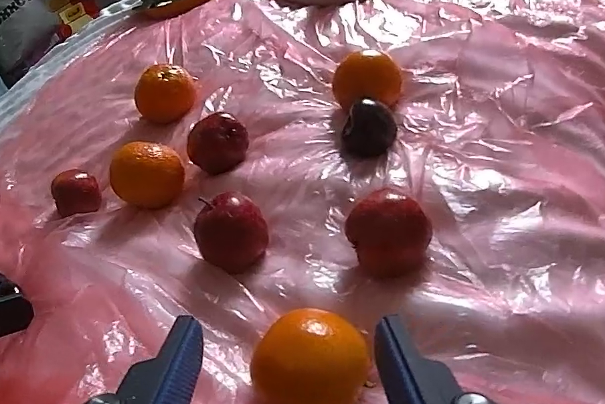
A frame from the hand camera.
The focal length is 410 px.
How wide is the small dark round plum @ x=368, y=135 from the gripper's point of view? Use a full sentence.
=> A grasp on the small dark round plum @ x=368, y=135 requires a jaw opening of about 1.0 inches.
What is the depth value of the small dark round plum @ x=368, y=135? Use a full sentence.
=> Measured from the camera, the small dark round plum @ x=368, y=135 is 7.9 inches away.
I want to know how far the small dark round plum @ x=368, y=135 is from the pink plastic sheet @ x=558, y=298. Use a full sentence.
=> The estimated distance from the pink plastic sheet @ x=558, y=298 to the small dark round plum @ x=368, y=135 is 4.7 inches.
